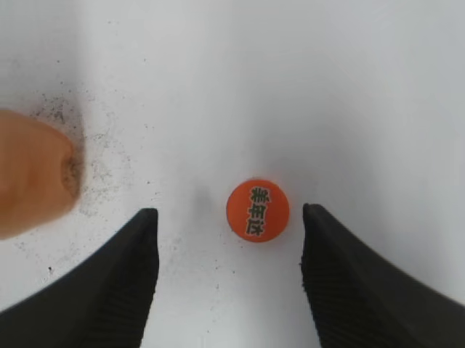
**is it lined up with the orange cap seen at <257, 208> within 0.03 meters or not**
yes

